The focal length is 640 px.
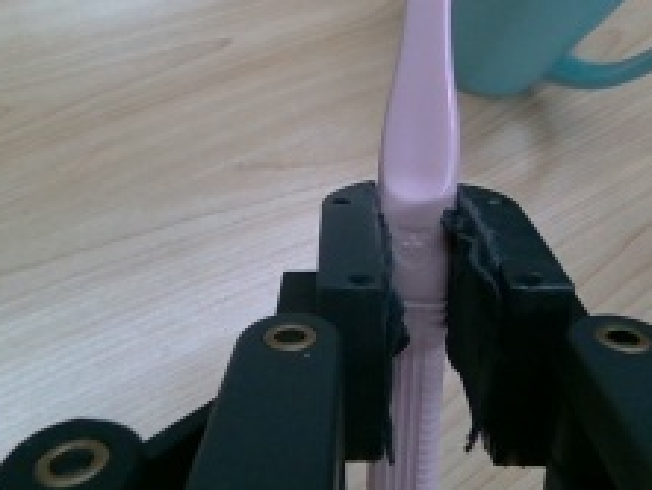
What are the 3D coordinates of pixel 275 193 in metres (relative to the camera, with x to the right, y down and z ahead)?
(-0.019, -0.020, 0.252)

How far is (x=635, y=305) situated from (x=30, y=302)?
0.777ft

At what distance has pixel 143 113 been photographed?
25.2 cm

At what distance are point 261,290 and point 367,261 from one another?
0.154m

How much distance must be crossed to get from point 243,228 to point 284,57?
0.085 metres

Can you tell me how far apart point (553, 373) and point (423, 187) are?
0.035 m

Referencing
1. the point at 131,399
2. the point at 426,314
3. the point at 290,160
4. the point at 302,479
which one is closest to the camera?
the point at 302,479

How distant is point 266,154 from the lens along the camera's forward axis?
258mm

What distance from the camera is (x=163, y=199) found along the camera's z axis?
240 mm

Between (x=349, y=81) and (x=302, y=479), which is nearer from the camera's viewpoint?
(x=302, y=479)

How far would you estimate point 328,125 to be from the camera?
270mm

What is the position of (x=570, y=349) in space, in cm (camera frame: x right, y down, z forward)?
(2.8, 1.2, 7.3)

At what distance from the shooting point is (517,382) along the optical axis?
0.080 metres

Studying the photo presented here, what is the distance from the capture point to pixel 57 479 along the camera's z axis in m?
0.058

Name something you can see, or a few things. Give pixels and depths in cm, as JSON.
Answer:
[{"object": "wooden table", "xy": [22, 98], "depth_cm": 24.3}, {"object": "pink toothbrush", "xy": [423, 98], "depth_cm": 9.9}]

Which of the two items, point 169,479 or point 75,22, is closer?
point 169,479

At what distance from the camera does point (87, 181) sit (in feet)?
0.774

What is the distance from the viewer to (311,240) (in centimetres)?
24.7
